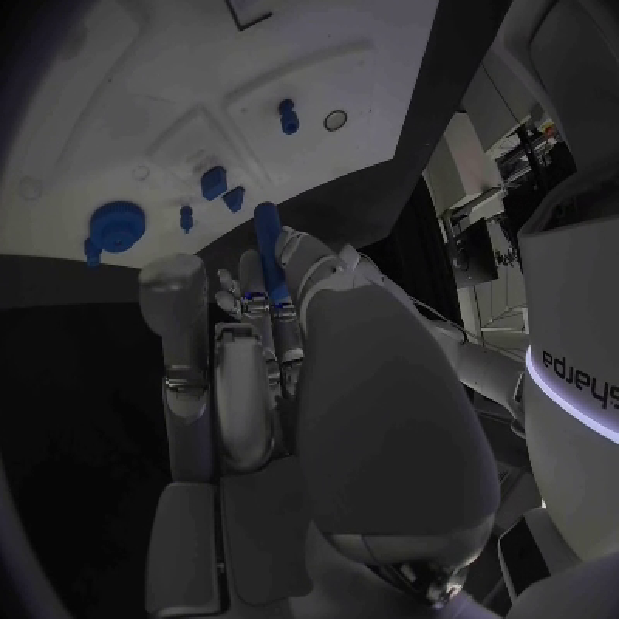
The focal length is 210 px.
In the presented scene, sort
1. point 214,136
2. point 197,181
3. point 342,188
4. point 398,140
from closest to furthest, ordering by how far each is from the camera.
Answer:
point 214,136 < point 197,181 < point 398,140 < point 342,188

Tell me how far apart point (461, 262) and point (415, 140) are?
1.42 m

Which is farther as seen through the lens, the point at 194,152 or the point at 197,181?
the point at 197,181

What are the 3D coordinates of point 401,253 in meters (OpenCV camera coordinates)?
(0.582, -0.297, 1.237)

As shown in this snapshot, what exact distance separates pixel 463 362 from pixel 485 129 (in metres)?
0.90

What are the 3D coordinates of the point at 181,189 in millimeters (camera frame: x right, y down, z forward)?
(-124, -94, 171)

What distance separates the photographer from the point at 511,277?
85.19 inches

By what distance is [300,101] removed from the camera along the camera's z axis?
135 millimetres

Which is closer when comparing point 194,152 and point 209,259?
point 194,152

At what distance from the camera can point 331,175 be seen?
0.25m

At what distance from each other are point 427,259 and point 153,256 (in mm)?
1412

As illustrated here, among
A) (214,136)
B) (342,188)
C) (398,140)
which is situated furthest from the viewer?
(342,188)

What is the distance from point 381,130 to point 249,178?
14.8cm

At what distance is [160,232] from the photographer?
212 mm

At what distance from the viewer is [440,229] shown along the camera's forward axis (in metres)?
1.19

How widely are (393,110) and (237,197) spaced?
0.575 ft

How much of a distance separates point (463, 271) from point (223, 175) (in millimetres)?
1651

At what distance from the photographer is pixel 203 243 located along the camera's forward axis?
0.28m

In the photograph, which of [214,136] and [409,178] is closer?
[214,136]

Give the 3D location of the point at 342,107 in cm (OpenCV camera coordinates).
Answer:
(2.6, -14.1, 15.0)

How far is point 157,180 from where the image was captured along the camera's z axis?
145mm

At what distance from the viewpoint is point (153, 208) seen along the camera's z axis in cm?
17.3

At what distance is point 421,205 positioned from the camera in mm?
1187
